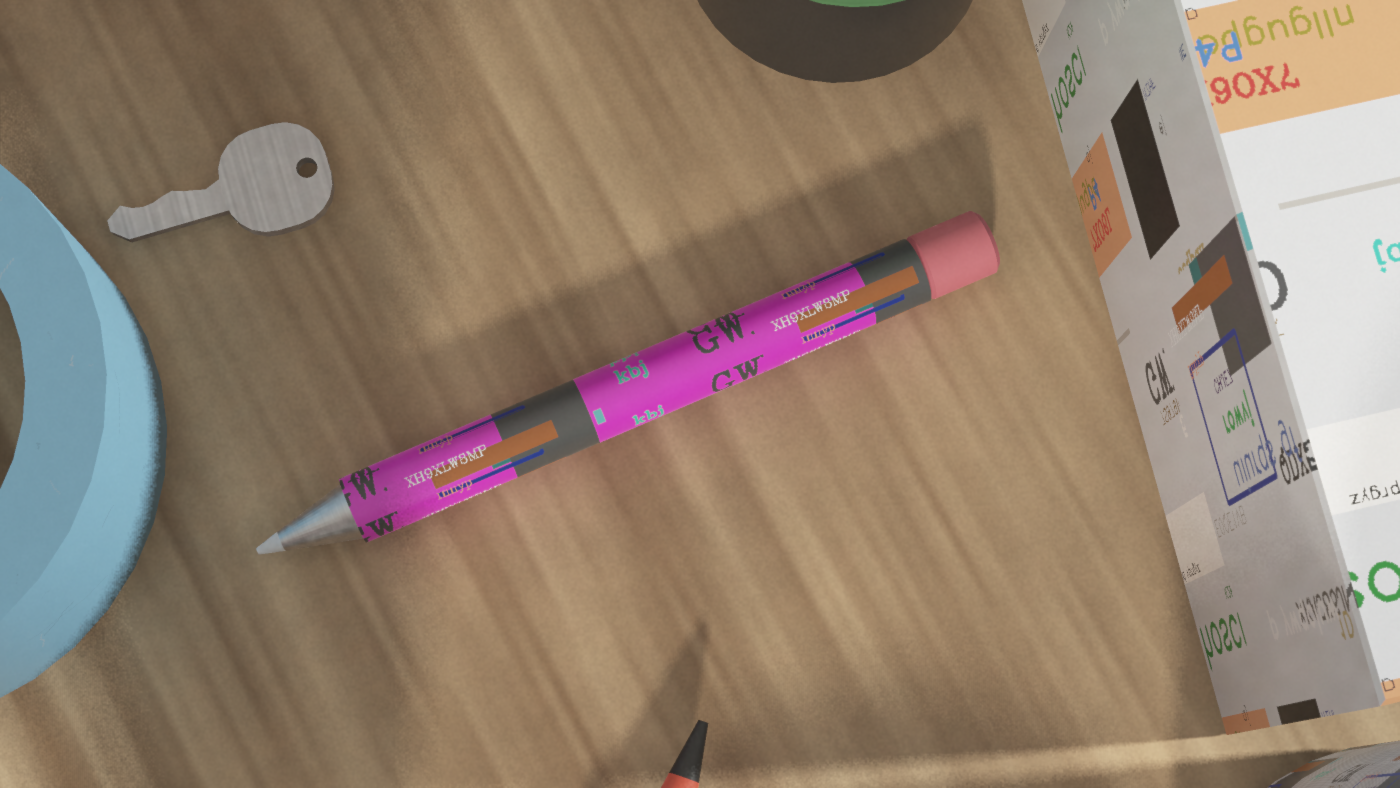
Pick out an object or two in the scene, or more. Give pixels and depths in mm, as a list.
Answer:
- key (246,189): 420 mm

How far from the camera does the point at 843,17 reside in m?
0.397

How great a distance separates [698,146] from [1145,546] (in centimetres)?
11.3

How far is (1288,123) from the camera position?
0.339 m

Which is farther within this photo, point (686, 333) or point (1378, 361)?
point (686, 333)

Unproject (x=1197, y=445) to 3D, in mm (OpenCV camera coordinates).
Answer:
(86, 9, 384)

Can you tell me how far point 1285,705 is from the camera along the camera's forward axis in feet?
1.206

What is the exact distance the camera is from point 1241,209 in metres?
0.336

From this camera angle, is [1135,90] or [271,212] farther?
[271,212]

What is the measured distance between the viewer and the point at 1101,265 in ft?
1.378

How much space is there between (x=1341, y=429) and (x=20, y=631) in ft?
0.706

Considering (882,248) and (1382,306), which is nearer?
(1382,306)

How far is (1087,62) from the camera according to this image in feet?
1.308

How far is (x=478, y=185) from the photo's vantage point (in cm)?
42.5

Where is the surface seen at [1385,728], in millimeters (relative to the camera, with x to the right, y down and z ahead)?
(126, 61, 409)

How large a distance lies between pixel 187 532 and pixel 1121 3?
0.629ft

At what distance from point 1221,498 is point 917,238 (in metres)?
0.076

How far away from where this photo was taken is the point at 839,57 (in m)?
0.417
